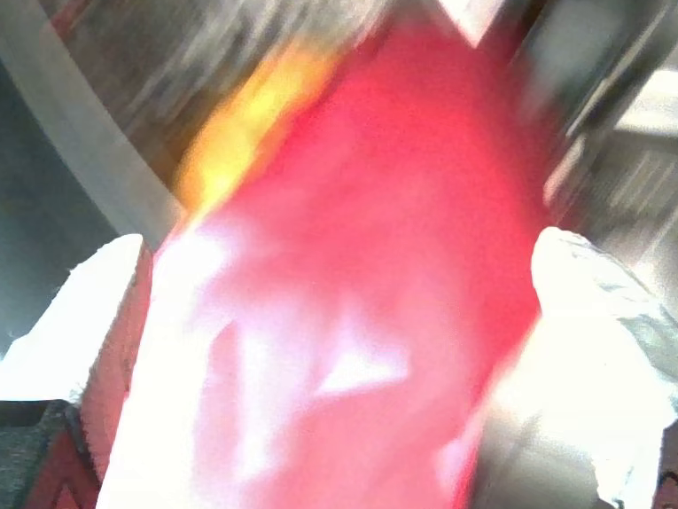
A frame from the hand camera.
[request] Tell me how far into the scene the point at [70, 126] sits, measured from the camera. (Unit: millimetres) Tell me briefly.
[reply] That's 240 millimetres.
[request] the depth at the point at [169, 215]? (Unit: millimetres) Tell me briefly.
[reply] 275 millimetres, roughly.
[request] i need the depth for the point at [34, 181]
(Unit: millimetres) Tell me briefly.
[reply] Around 226 millimetres.
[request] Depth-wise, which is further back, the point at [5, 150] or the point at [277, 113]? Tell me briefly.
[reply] Farther: the point at [277, 113]
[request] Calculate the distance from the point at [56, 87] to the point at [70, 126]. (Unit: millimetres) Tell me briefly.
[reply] Estimated: 17 millimetres.
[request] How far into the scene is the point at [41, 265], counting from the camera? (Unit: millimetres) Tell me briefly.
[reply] It's about 236 millimetres away.
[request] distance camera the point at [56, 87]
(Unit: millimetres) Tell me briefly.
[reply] Somewhere near 237 millimetres.
